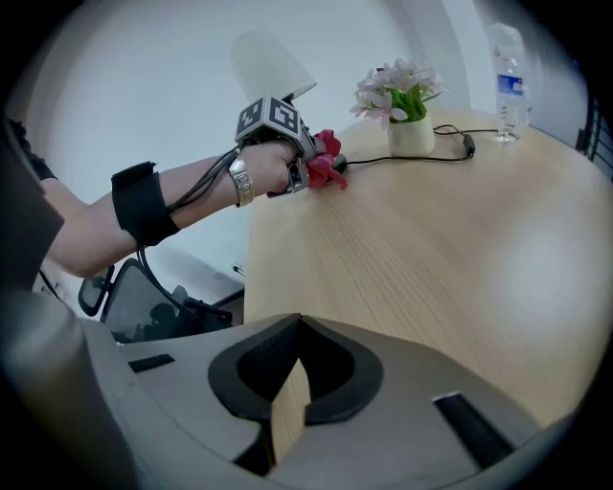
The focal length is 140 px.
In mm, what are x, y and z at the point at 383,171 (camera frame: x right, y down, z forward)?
(171, -153, 268)

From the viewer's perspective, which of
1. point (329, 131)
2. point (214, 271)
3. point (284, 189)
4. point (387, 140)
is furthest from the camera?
point (214, 271)

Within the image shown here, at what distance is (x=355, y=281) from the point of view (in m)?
0.167

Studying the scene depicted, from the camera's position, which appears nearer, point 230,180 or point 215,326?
point 230,180

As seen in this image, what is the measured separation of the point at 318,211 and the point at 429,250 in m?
0.205

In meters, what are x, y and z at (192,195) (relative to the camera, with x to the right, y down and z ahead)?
(-0.135, -0.058, 0.145)

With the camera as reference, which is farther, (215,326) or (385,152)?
(215,326)

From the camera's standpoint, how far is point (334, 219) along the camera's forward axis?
0.253 meters

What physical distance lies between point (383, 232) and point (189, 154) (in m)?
0.870

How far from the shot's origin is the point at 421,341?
96 millimetres

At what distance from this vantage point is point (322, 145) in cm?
27.5

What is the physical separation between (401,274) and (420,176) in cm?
20.0

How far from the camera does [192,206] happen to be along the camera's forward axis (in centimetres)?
15.0

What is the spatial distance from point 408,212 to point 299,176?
18.1 cm

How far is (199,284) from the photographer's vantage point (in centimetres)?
107.2

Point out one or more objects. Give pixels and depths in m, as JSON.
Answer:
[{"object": "desk", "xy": [431, 248], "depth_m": 0.140}]

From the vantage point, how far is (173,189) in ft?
0.430

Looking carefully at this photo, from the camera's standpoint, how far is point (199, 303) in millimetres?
566
